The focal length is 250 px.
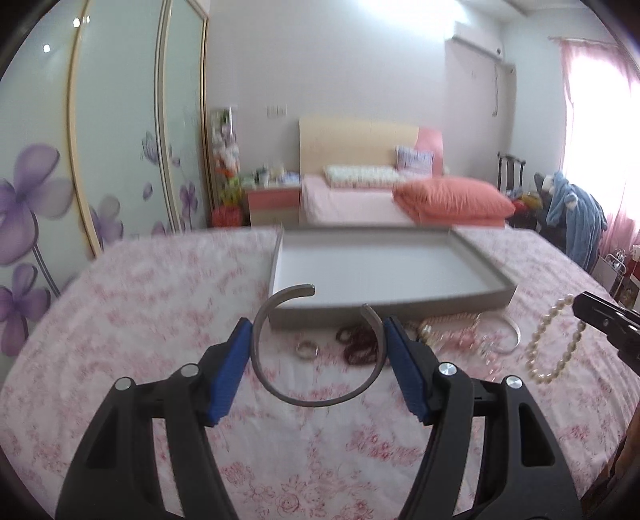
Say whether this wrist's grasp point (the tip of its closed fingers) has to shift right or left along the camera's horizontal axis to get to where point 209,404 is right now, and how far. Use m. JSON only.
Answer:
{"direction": "left", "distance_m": 0.034}

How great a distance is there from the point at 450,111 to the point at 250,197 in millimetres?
2273

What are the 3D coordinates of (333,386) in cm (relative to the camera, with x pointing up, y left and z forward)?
(-10.9, -1.2, 19.4)

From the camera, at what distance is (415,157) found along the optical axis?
206.7cm

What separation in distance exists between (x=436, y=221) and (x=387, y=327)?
131.1 centimetres

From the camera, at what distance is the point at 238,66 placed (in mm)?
1617

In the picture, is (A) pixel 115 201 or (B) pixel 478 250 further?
(A) pixel 115 201

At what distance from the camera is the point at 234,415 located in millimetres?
163

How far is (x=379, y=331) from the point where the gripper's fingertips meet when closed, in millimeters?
33

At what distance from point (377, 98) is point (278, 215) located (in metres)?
1.47

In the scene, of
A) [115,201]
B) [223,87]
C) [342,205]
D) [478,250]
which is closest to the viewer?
[478,250]

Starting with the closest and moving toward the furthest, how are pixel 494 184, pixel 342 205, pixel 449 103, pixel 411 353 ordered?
pixel 411 353 < pixel 342 205 < pixel 449 103 < pixel 494 184

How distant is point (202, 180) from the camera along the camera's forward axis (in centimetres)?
192.0

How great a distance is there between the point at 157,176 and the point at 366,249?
4.552ft

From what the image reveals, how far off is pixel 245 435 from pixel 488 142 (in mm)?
3353

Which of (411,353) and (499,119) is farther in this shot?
(499,119)

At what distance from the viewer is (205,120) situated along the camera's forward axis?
5.863ft

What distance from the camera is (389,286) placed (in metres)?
0.32

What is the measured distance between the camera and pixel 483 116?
2045 mm

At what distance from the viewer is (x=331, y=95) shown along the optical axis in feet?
6.17

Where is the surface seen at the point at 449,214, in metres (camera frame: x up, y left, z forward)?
(0.253, -0.704, 1.186)

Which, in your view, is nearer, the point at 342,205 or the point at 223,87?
the point at 342,205

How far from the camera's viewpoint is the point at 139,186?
0.99 m

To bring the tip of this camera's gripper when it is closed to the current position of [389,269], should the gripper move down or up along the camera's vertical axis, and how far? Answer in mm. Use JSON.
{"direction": "up", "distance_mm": 23}

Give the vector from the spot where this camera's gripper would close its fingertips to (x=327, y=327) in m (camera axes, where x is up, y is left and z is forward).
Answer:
(-0.034, -0.009, 0.121)

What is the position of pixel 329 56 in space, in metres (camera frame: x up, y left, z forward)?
(1.879, -0.093, 1.677)

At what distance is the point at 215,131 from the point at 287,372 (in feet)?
6.99
